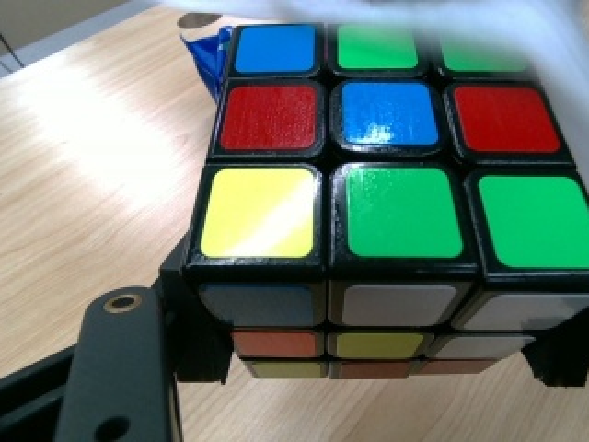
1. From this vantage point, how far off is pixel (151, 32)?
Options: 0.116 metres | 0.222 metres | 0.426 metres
0.426 metres
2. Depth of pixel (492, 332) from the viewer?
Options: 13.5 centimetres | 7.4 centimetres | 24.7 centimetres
7.4 centimetres
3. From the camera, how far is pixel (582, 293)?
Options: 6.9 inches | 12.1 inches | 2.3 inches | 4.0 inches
2.3 inches
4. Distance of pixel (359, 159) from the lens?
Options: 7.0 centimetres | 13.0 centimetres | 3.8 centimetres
7.0 centimetres
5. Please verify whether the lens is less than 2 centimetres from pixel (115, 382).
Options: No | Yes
No
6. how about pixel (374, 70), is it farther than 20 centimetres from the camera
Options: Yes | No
No
